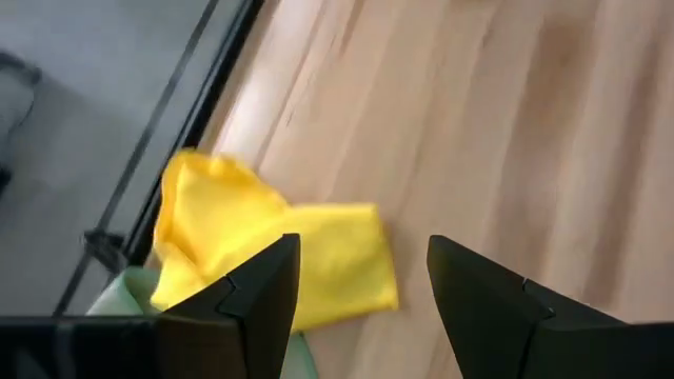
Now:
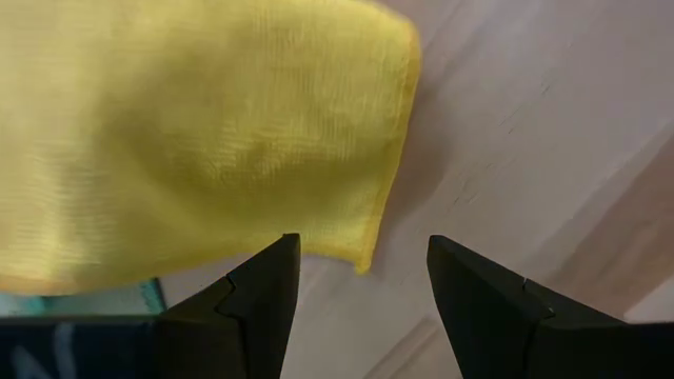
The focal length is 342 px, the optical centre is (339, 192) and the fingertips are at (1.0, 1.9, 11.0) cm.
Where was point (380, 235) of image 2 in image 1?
[399, 288]
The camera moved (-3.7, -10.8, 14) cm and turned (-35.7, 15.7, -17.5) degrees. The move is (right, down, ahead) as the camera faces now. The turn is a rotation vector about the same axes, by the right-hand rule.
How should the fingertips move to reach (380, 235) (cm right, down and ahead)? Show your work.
Same point in image 1: (399, 288)
Lens distortion: small
Corrected for the turn = (399, 288) rotated by (35.7, -15.7, 17.5) degrees = (305, 69)
Disparity in y = 69 − 235 = -166 px
Pixels from centre = 69 − 192 = -123 px
Depth = (focal length × move down − pixels from centre × move ahead) / disparity = (342 × (-10.8) − (-123) × 14) / (-166) = (-3693.6 − (-1722)) / (-166) = -1971.6 / (-166) = 11.9 cm
Right of the camera = (x − centre x) × depth / focal length = (380 − 339) × 11.9 / 342 = 1.4 cm
Down from the camera = (y − centre y) × depth / focal length = (235 − 192) × 11.9 / 342 = 1.5 cm
From the fingertips = (right, down, depth) − fingertips = (1.4, 1.5, 11.9) − (1.0, 1.9, 11.0) = (0.4, -0.4, 0.9) cm
Between the fingers? maybe
